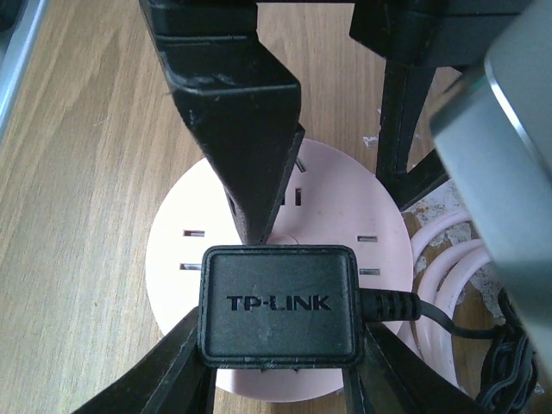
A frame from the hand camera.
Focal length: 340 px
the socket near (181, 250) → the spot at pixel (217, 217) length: 0.7 inches
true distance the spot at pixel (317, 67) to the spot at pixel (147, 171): 4.3 inches
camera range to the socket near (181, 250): 4.9 inches
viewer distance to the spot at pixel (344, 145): 6.9 inches
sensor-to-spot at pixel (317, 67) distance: 7.5 inches
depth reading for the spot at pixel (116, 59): 7.2 inches
